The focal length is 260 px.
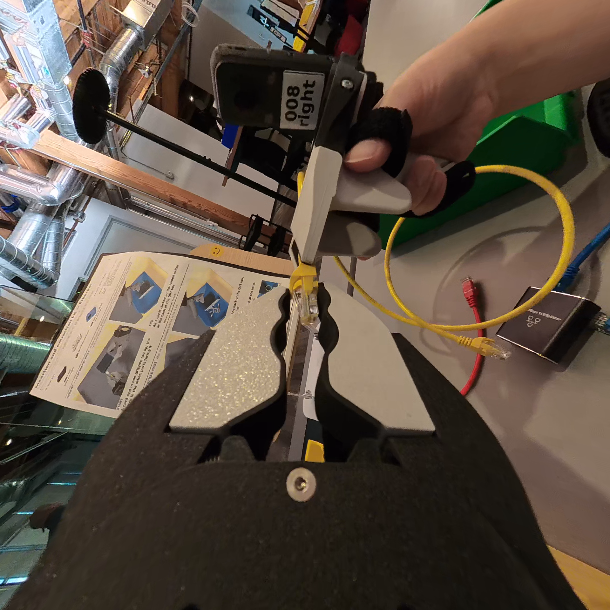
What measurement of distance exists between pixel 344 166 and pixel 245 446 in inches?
5.37

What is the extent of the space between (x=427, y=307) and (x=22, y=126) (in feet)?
10.917

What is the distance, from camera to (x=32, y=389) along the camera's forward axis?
44.7 centimetres

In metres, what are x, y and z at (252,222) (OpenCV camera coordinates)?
(-0.553, -0.872, 2.708)

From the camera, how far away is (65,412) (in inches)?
187.82

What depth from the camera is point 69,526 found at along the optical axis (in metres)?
0.046

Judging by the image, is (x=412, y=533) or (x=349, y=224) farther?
(x=349, y=224)

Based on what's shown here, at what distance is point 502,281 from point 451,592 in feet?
1.104

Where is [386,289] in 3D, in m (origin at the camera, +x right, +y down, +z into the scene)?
(0.150, -0.028, 0.469)

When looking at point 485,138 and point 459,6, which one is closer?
point 485,138

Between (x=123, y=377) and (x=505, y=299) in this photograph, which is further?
(x=123, y=377)

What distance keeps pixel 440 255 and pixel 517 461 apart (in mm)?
264

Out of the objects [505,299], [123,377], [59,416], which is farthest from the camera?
[59,416]

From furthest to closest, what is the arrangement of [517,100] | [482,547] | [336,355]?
[517,100] → [336,355] → [482,547]

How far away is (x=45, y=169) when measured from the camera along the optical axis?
282.7 centimetres

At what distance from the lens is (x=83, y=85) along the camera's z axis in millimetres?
1432

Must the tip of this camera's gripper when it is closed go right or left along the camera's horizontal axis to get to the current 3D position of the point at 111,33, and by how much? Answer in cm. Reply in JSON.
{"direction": "left", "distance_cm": 301.2}

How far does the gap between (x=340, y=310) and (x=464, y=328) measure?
202 millimetres

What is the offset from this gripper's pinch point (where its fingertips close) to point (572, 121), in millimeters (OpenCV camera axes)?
(270, -176, 113)

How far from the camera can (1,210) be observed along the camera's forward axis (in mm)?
2570

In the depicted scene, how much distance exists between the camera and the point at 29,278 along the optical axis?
8.198 ft

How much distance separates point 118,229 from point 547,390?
469.8cm

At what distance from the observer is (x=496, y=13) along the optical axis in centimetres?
15.2

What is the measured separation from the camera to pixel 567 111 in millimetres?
251

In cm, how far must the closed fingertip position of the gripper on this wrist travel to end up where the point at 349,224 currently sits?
6.5

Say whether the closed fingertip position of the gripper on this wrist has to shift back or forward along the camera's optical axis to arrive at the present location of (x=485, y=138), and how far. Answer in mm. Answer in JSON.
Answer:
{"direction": "forward", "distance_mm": 105}

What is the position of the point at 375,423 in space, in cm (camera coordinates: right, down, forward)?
(1.8, 3.0, 6.4)
